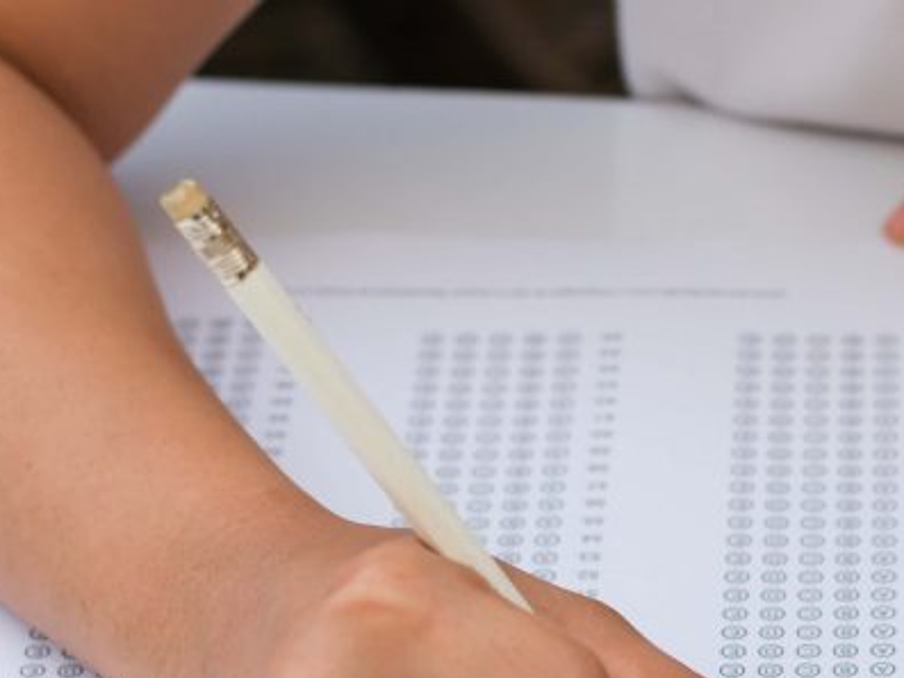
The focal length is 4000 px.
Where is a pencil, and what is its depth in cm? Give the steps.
Pixel: (329, 381)
Edge pixels: (174, 189), (524, 608)
Span in pixels = √((524 − 174)² + (608 − 189)²) = 546 px
Physical span ≈ 11.3 cm
Distance from the camera = focal length × physical span ÷ span in pixels = 4000 × 11.3 ÷ 546 = 82.8 cm
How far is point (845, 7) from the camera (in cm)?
121.0
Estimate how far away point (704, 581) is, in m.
1.026
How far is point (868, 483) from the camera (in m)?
1.062
